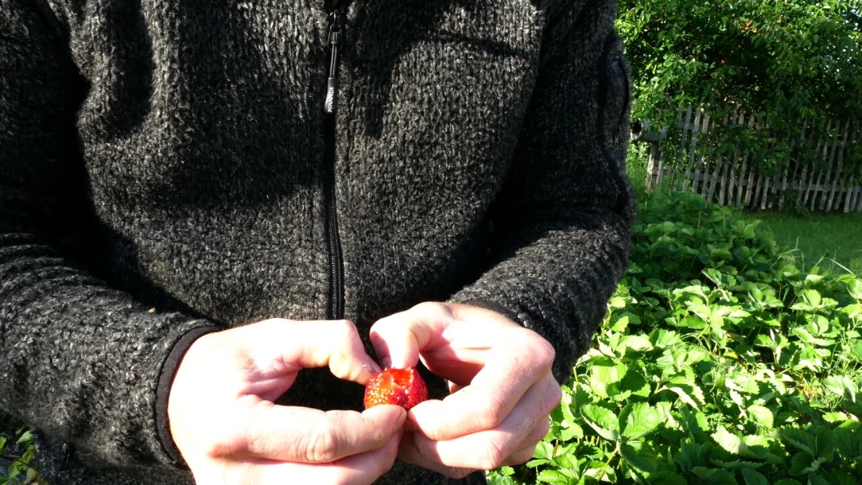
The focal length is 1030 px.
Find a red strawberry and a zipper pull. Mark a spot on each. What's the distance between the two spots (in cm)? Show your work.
Red strawberry: pixel (396, 389), depth ≈ 56.1 cm
Zipper pull: pixel (333, 61), depth ≈ 59.1 cm
Offset across the image ≈ 18.6 cm
Depth offset = 59.1 − 56.1 = 3.0 cm
Total distance = √(offset across the image² + depth offset²) = √(18.6² + 3.0²) = 18.8 cm
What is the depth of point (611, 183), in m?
0.675
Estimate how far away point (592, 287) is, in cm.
64.8
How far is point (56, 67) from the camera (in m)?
0.560
